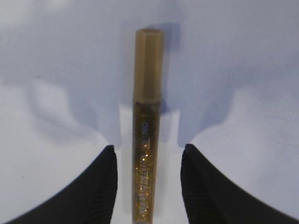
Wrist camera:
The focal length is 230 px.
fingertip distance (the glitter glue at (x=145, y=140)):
0.6 centimetres.
